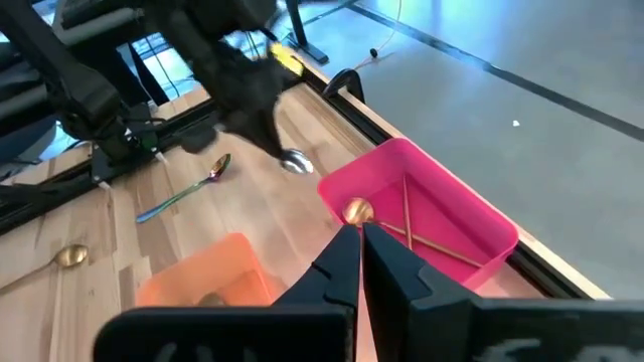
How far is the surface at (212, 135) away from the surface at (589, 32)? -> 248.0 cm
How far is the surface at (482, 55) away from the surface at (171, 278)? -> 223.0 cm
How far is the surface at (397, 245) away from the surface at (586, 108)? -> 197.1 cm
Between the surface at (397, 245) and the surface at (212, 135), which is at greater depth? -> the surface at (212, 135)
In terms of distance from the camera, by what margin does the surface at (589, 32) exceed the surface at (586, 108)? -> 38.4 cm
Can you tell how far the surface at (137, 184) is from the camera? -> 56.6 cm
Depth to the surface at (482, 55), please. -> 204.7 cm
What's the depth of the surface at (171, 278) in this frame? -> 35.7 cm
